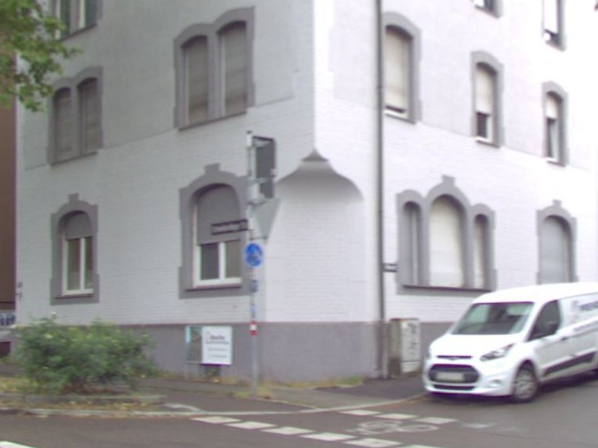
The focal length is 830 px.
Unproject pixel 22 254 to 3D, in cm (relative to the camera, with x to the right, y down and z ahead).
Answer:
(-759, 84, 2355)

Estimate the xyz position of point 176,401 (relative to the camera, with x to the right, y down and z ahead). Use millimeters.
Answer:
(-1961, 2796, 13421)

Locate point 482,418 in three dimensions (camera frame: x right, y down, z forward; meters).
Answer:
(2.75, 2.84, 12.18)

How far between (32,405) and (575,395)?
28.4 ft

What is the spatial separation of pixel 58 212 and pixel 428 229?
10071 millimetres

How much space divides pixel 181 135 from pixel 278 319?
194 inches

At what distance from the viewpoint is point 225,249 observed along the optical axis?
21.8 meters

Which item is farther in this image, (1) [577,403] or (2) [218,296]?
(2) [218,296]

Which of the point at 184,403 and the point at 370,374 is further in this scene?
the point at 370,374

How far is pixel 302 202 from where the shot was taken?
1662cm

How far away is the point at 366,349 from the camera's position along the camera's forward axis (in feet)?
53.0

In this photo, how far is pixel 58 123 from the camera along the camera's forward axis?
23.0 m

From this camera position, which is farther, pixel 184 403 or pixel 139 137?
pixel 139 137

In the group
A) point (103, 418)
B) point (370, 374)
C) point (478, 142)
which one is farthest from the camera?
point (478, 142)

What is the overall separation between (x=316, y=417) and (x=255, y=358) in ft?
7.01

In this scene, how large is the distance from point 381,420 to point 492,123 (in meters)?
11.0

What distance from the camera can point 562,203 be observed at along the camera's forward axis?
74.0 feet

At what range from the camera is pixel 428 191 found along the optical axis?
18.2 meters

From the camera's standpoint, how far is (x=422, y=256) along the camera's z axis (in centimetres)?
1789

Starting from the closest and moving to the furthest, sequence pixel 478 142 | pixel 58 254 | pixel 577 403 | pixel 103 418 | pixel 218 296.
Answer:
pixel 103 418, pixel 577 403, pixel 218 296, pixel 478 142, pixel 58 254

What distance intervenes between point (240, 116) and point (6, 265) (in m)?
13.6

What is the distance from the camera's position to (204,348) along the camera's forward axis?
1741cm

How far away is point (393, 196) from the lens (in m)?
17.3
